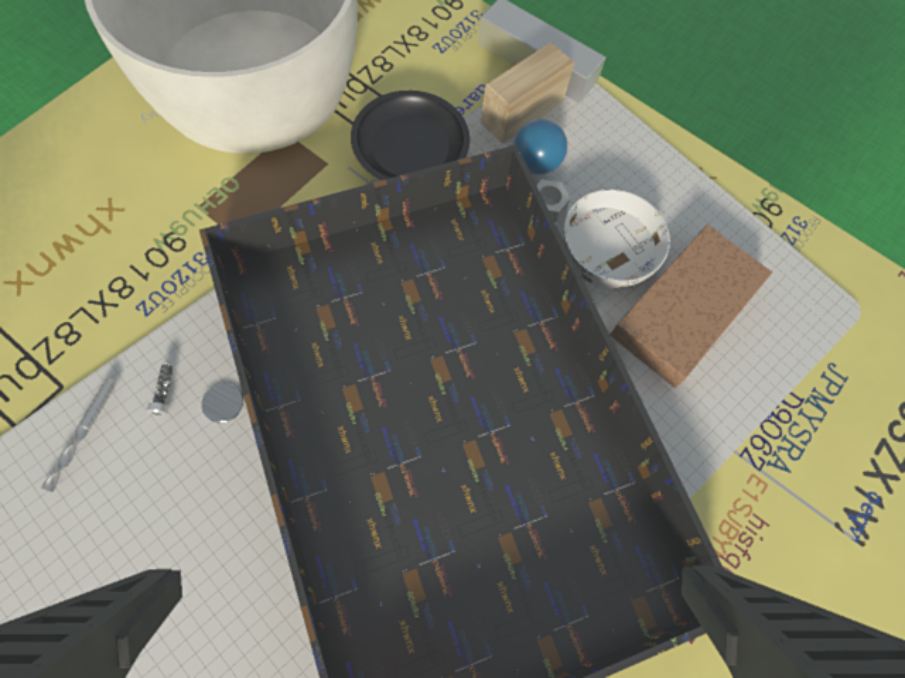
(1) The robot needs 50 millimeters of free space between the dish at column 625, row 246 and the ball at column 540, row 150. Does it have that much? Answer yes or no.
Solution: no
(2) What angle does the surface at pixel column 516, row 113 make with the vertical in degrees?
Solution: roughly 0°
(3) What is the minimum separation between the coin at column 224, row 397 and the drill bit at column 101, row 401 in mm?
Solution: roughly 55 millimeters
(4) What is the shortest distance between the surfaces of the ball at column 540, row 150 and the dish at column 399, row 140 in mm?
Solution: roughly 32 millimeters
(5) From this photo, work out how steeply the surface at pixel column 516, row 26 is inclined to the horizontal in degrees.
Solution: roughly 0°
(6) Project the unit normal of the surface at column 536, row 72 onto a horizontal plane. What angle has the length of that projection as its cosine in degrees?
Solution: roughly 90°
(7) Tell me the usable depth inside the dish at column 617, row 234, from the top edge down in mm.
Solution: roughly 16 millimeters
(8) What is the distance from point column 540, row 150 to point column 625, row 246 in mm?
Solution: roughly 92 millimeters
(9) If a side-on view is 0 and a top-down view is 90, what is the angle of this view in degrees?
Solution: roughly 67°
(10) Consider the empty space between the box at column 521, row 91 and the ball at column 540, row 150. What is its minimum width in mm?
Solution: roughly 10 millimeters
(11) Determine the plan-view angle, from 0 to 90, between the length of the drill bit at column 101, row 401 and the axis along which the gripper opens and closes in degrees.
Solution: roughly 70°
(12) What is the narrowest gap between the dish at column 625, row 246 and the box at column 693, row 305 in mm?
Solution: roughly 4 millimeters
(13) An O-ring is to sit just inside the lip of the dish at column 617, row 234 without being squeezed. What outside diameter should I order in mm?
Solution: roughly 72 millimeters
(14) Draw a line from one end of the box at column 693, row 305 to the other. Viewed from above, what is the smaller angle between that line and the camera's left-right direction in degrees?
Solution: roughly 48°
